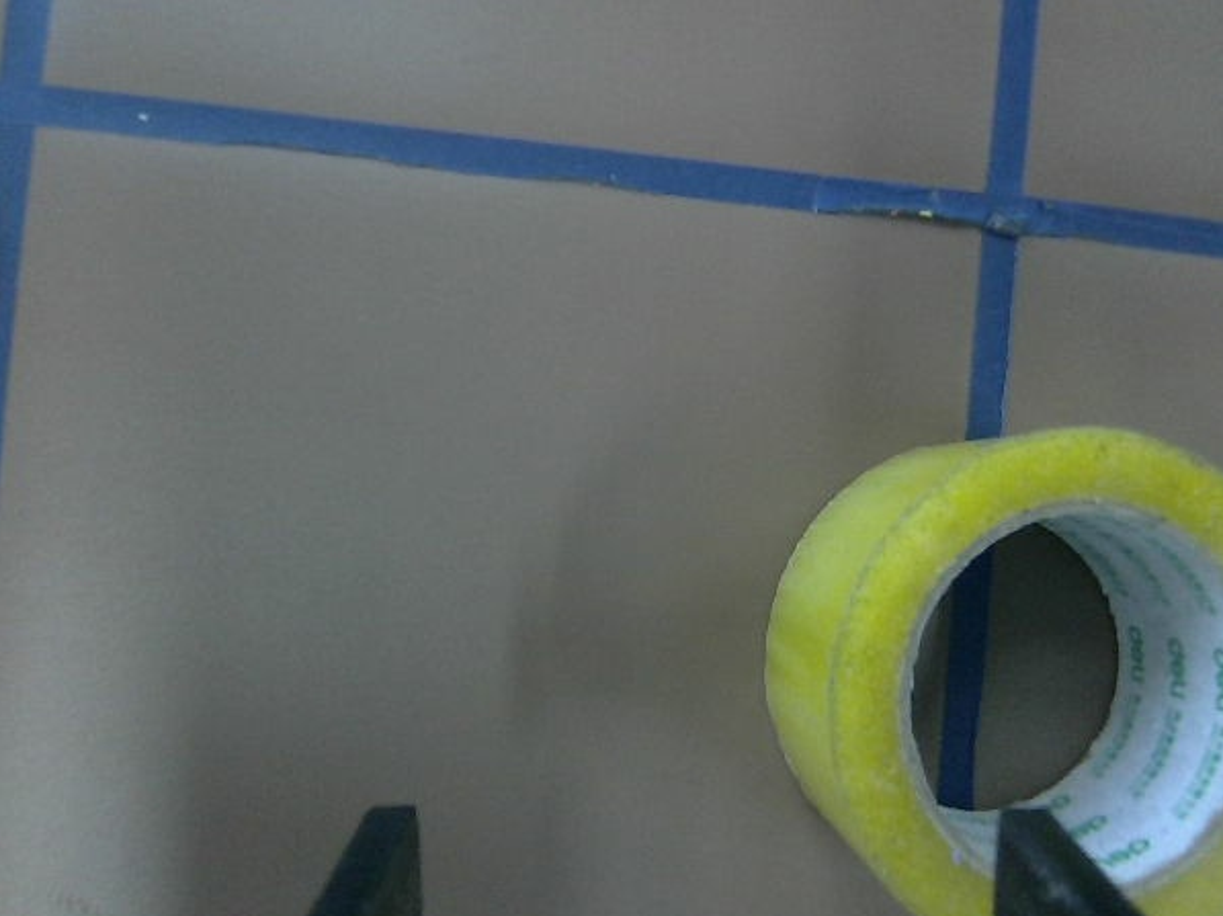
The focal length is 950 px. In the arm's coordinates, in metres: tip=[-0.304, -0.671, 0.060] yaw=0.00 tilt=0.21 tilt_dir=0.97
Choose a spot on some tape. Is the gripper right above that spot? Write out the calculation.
Tape: at (1168, 800)
Where the gripper would land: (644, 743)
Gap right in the picture ≈ 0.116 m
Gap up in the picture ≈ -0.012 m
Picture right, in the arm's axes = (cos(yaw), sin(yaw)) = (cos(0.00), sin(0.00)) = (1.000, 0.000)
Picture up, in the arm's axes = (-sin(yaw), cos(yaw)) = (0.000, 1.000)
Move = gap right · picture right + gap up · picture up = 0.116 · (1.000, 0.000) + (-0.012) · (0.000, 1.000) = (0.116, -0.012) m
Goal = tip + move = (-0.304, -0.671) + (0.116, -0.012) = (-0.188, -0.683) m
Length of the move = √(0.116² + (-0.012)²) = 0.117 m
Lined up (within 0.02 m)? 0.117 ≥ 0.02, so no
